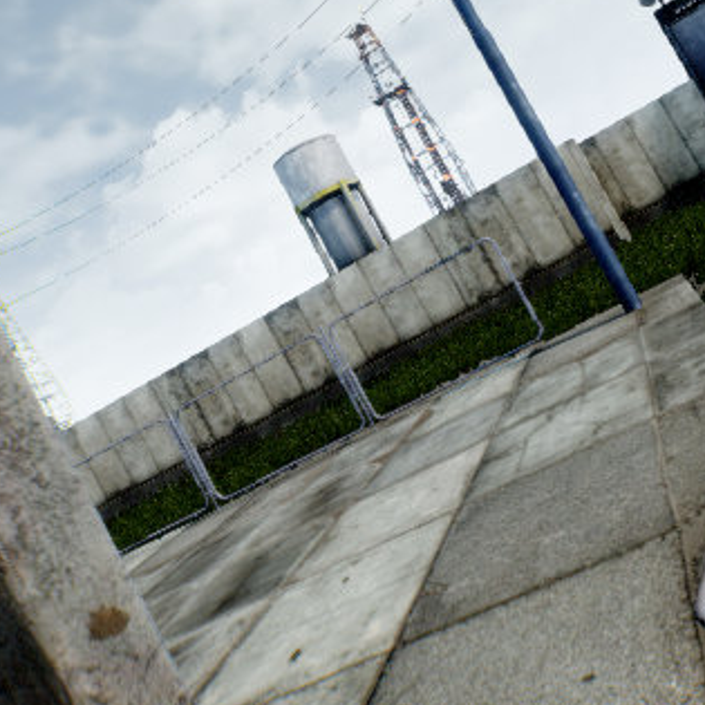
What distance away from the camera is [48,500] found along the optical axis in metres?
2.18

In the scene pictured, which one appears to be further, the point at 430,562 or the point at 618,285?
the point at 618,285

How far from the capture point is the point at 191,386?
2524 centimetres

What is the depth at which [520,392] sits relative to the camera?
9.89 metres

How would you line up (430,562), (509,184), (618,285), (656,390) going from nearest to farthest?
(430,562), (656,390), (618,285), (509,184)

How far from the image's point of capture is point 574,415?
7.41 metres

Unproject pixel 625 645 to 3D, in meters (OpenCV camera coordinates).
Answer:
(1.30, 1.34, 3.46)

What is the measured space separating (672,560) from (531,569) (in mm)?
1094

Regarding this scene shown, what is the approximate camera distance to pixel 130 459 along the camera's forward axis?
26.7 meters

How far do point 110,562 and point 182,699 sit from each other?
1.42 feet

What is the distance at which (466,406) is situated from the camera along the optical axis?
36.7 feet

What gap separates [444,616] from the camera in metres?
4.90

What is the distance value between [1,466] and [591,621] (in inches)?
116

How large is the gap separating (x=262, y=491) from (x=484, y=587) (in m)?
10.0

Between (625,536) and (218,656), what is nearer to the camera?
(625,536)

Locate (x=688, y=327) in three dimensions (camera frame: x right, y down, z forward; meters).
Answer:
(3.97, -0.30, 8.02)

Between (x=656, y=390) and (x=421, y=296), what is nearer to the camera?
(x=656, y=390)

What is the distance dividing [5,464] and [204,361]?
75.6 ft

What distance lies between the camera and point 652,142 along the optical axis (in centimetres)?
2122

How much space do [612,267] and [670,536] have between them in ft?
24.3

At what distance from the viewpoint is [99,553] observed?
225cm

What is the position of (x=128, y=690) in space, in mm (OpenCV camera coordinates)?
(-563, 861, 2159)

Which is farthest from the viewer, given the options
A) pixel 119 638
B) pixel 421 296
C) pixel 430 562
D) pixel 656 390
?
pixel 421 296
